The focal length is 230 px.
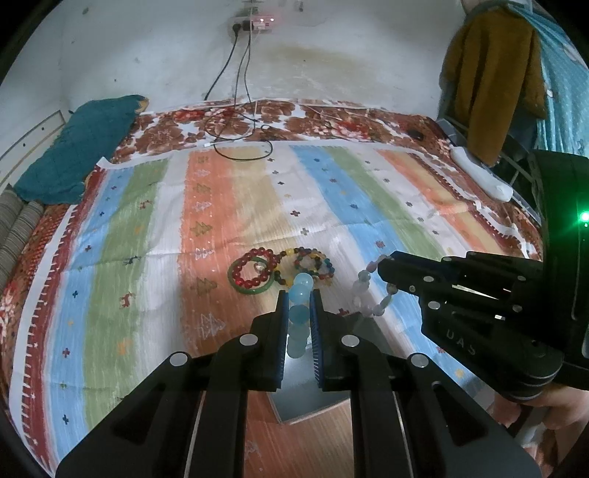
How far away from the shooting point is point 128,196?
432mm

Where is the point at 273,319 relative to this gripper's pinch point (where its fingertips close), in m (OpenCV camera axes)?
(-0.010, -0.002, -0.038)

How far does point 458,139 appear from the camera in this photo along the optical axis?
93.4cm

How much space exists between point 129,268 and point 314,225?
350 mm

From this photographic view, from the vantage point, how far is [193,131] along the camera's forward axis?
67.0 cm

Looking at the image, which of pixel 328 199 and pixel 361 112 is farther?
pixel 361 112

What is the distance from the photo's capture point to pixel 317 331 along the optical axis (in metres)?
0.09

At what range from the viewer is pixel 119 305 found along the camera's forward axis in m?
0.26

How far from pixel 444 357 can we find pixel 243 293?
1.080 feet

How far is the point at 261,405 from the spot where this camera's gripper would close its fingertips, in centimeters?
17.7

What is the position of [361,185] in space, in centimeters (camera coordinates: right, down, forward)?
(16.7, -15.2, 57.2)

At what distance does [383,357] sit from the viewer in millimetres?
66

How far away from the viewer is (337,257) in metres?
0.39

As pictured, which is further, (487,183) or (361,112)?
(361,112)

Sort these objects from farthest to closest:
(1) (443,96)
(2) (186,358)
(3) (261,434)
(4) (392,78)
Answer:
(1) (443,96) > (4) (392,78) > (3) (261,434) > (2) (186,358)

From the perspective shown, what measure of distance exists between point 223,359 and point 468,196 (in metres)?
0.94

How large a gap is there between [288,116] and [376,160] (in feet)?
1.31

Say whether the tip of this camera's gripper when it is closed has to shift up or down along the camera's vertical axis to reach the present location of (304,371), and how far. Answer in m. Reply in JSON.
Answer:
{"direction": "down", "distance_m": 0.123}

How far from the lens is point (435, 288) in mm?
112

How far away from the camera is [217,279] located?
1.063 ft

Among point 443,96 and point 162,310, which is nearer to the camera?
point 162,310

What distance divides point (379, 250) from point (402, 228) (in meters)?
0.11

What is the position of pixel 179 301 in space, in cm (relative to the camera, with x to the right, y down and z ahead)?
(-17.0, 8.4, 28.5)

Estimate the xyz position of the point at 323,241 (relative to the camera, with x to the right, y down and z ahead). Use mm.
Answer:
(46, -2, 410)

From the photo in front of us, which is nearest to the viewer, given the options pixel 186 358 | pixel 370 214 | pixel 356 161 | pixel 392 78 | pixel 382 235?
pixel 186 358

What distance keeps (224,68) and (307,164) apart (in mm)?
621

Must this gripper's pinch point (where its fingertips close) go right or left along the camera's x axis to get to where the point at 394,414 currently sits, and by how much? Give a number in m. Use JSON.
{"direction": "right", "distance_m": 0.025}
